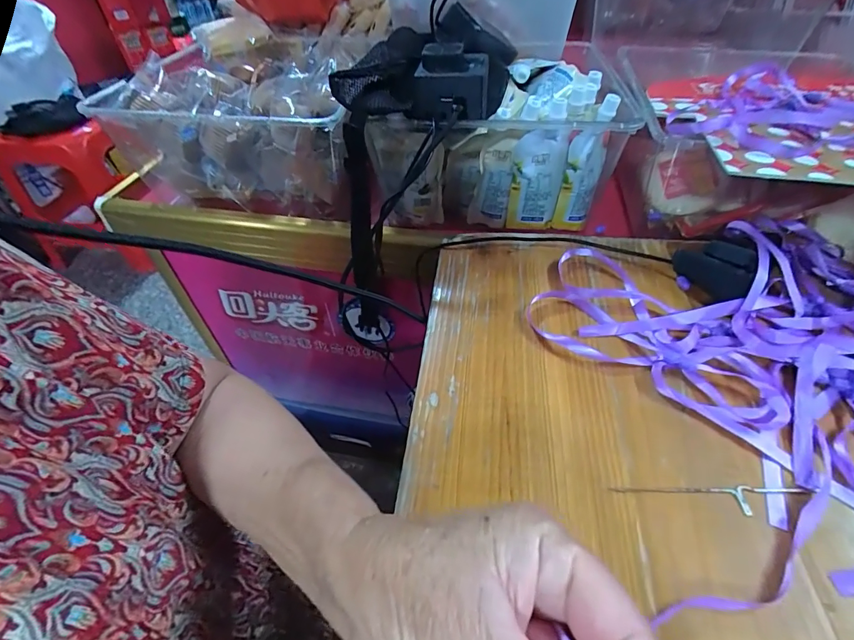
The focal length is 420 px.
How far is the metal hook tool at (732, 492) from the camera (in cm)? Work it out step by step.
Opposite edges: (612, 492), (807, 492)
Real size across the line of sight ≈ 11.5 cm
Size in pixels = 807 - 612 = 195 px
Distance = focal length * real size / size in pixels = 420 * 11.5 / 195 = 24.8 cm
